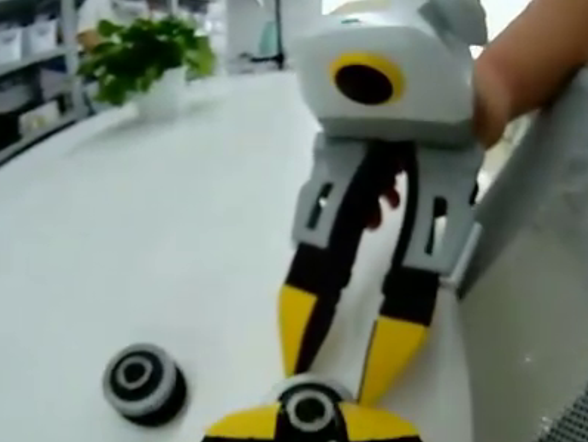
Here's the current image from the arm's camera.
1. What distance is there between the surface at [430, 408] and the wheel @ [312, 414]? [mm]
63
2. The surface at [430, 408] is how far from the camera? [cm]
12.6
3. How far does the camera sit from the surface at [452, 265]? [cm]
11.6
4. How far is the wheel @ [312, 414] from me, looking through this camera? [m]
0.116
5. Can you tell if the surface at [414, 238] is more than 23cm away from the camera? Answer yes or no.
no
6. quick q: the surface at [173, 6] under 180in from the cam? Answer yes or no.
yes
